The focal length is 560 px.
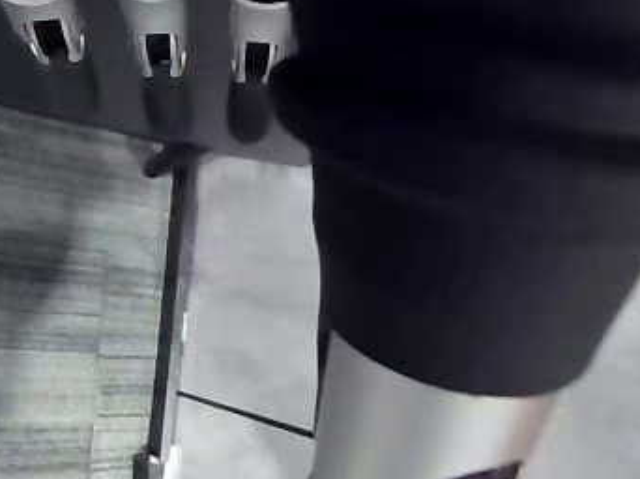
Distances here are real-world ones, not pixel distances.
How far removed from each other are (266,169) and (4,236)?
286mm

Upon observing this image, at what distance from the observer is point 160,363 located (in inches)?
24.88

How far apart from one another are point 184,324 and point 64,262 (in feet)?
0.48

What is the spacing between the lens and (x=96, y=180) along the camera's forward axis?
616 millimetres

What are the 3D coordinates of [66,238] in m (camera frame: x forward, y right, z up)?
(0.591, -0.278, 0.001)

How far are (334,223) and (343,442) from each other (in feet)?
0.12

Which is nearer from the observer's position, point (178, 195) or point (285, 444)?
point (285, 444)

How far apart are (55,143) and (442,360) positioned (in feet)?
2.04

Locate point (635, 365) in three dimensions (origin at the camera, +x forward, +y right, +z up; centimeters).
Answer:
(24.4, 12.7, -5.1)

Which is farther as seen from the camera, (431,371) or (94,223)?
(94,223)

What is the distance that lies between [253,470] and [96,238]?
1.017 feet

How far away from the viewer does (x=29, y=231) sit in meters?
0.57

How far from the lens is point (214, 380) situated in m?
0.55

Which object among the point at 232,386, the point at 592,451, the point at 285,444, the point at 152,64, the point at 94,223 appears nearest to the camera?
the point at 152,64

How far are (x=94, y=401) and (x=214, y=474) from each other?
16.8 cm

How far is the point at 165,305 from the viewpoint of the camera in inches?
25.41

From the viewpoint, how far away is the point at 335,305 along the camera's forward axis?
0.07m

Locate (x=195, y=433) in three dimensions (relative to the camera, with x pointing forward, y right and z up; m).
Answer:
(0.562, -0.126, -0.193)

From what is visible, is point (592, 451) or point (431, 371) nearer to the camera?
point (431, 371)

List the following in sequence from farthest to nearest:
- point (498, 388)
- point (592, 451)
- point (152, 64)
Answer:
point (592, 451) > point (152, 64) > point (498, 388)

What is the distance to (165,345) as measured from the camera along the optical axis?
2.073ft

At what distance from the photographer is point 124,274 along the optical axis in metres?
0.62

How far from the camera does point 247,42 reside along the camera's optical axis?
0.10m
